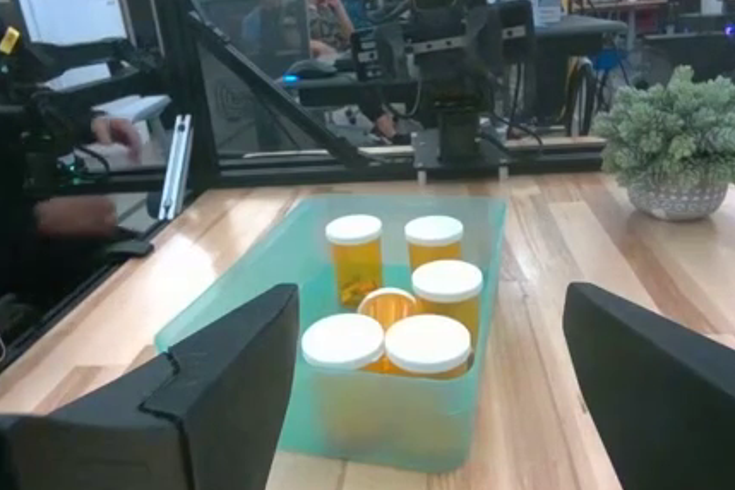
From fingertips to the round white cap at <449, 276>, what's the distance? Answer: Approximately 24.9 cm.
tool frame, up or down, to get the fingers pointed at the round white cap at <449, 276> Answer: Down.
